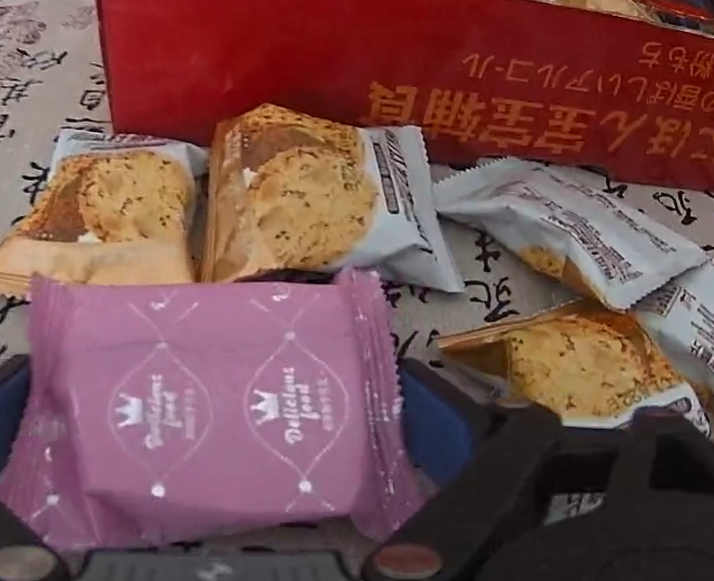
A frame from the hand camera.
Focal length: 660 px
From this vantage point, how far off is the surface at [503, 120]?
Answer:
22.5 centimetres
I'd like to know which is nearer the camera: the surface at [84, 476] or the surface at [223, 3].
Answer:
the surface at [84, 476]
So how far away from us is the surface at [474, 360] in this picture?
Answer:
16.9 centimetres
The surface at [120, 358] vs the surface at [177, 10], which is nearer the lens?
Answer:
the surface at [120, 358]
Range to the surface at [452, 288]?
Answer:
19.3 centimetres
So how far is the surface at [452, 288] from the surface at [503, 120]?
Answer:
7.0 centimetres
